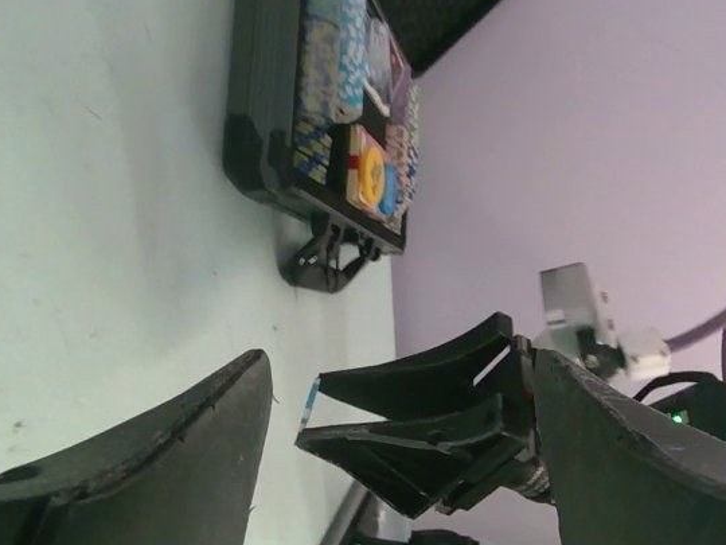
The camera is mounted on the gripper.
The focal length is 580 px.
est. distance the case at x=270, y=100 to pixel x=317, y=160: 0.050 metres
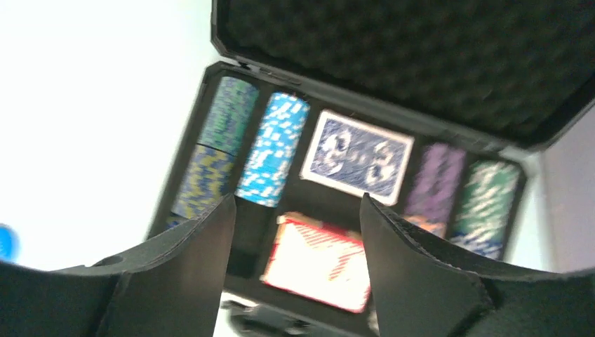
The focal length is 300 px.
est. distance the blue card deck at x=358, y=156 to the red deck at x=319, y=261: 0.103 metres
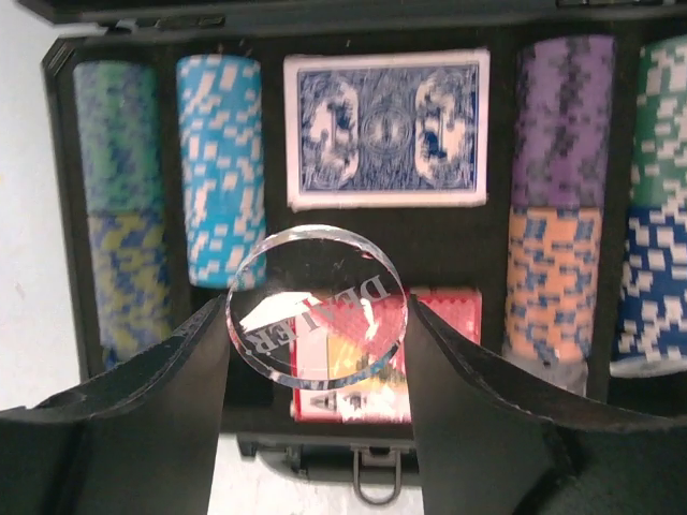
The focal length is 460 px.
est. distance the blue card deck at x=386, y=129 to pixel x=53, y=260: 0.231 metres
